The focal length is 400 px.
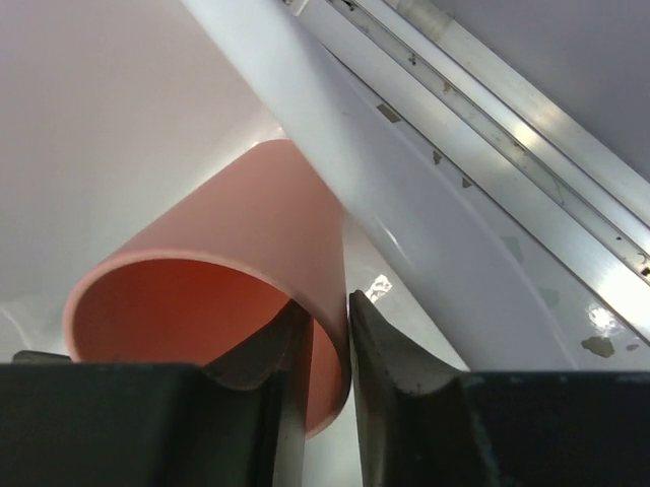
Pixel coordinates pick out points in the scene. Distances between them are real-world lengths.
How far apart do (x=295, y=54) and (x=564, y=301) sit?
0.194m

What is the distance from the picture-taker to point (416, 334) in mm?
228

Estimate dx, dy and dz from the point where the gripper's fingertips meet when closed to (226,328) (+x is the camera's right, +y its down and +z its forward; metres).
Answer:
(-0.042, 0.014, 0.013)

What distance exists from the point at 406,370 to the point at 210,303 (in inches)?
4.32

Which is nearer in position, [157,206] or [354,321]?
[354,321]

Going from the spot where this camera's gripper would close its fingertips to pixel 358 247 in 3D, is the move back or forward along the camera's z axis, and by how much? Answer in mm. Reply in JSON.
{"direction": "forward", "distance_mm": 84}

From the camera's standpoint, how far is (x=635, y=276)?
7.93 inches

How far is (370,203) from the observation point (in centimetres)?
7.9

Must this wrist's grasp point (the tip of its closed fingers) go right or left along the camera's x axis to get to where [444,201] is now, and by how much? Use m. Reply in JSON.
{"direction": "right", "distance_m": 0.026}

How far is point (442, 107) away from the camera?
8.92 inches

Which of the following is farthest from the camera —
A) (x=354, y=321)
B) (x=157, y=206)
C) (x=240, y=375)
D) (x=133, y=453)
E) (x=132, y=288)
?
(x=157, y=206)

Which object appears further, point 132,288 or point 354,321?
point 132,288

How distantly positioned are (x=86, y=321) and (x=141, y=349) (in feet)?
0.081

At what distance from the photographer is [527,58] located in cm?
21.4

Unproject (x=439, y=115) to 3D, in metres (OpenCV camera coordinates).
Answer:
(0.060, -0.077, 0.226)

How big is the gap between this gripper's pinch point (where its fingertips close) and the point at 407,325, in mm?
95

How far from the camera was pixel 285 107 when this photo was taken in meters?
0.080

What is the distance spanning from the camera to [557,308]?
20.8cm

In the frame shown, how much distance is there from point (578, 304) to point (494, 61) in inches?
5.58

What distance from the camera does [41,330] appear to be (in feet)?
1.054

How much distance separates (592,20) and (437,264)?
0.183 meters

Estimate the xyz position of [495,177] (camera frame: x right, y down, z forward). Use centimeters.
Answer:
(8.9, -4.0, 21.8)

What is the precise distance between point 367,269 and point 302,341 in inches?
5.40

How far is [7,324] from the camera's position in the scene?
31.4 cm

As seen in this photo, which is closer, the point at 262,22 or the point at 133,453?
the point at 133,453

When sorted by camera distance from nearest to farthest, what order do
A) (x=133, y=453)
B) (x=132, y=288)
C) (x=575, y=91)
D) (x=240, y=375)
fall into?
(x=133, y=453) < (x=240, y=375) < (x=132, y=288) < (x=575, y=91)

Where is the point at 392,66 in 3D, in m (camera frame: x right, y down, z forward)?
(0.035, -0.108, 0.233)
